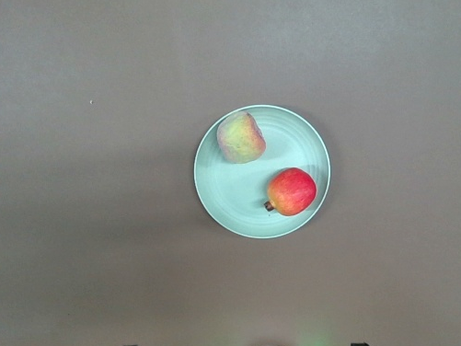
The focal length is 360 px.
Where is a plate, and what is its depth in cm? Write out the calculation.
Pixel: (231, 189)
Edges: (194, 171), (329, 171)
Size in the image = 329 - 194 = 135 px
Actual size ≈ 22.4 cm
Depth = focal length * actual size / size in the image = 360 * 22.4 / 135 = 59.7 cm
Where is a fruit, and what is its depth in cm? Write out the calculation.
Pixel: (292, 189)
Edges: (284, 214), (298, 168)
Size in the image = sqrt((298 - 284)^2 + (214 - 168)^2) = 48 px
Actual size ≈ 7.5 cm
Depth = focal length * actual size / size in the image = 360 * 7.5 / 48 = 56.2 cm
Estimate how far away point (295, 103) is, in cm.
57.0
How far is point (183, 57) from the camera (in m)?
0.543
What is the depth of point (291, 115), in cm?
56.0
